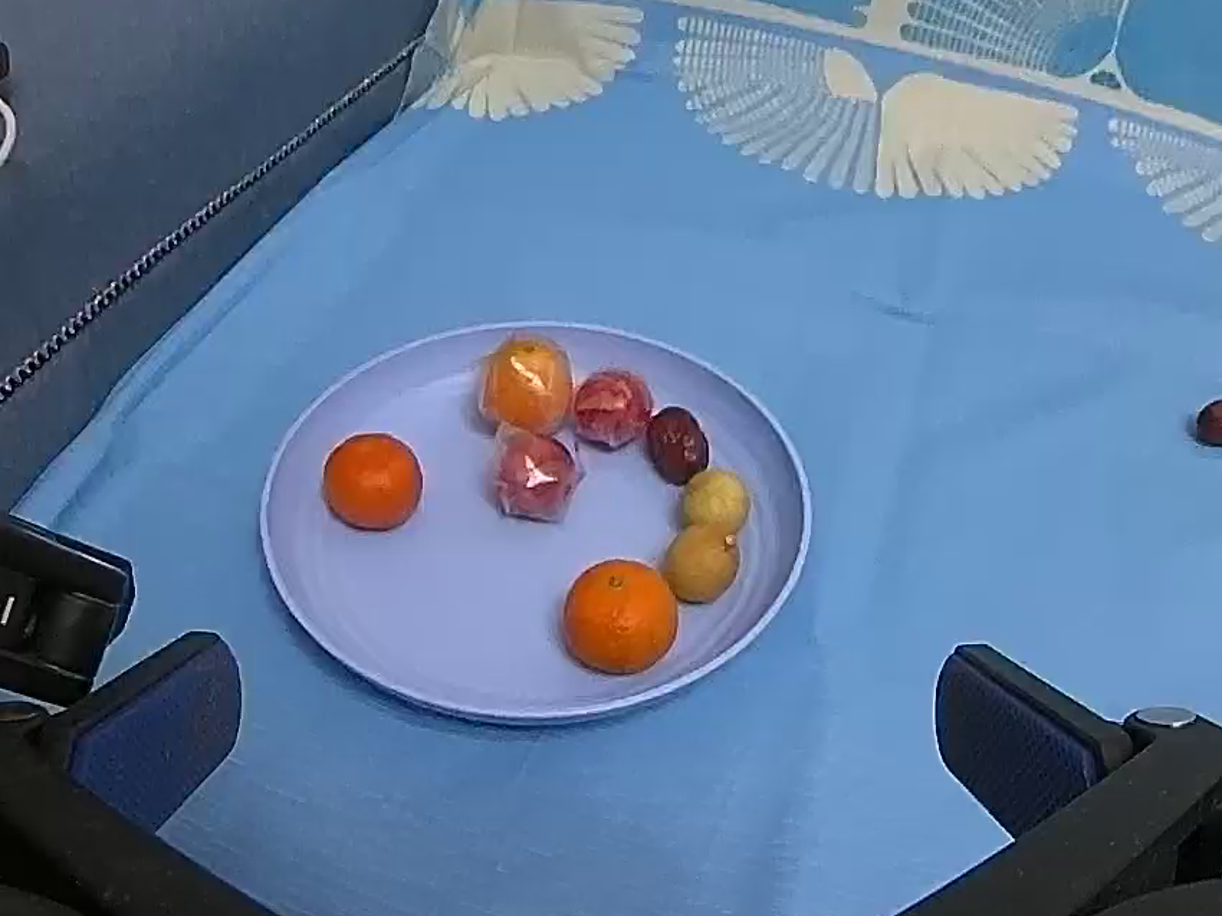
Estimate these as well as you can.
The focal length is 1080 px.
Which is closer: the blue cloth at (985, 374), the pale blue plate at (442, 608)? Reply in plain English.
Weighing the blue cloth at (985, 374) against the pale blue plate at (442, 608) for camera distance, the nearer is the pale blue plate.
